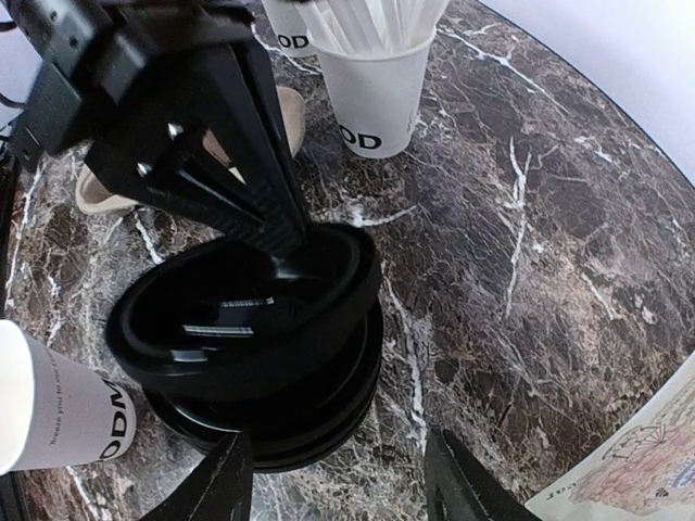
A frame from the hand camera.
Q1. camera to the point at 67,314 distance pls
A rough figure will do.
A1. 27 cm

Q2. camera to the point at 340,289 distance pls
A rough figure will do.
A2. 9 cm

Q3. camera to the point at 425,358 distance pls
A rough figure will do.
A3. 23 cm

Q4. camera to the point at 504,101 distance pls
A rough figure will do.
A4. 32 cm

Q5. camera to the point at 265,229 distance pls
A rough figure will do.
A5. 14 cm

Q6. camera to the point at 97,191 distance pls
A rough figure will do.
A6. 29 cm

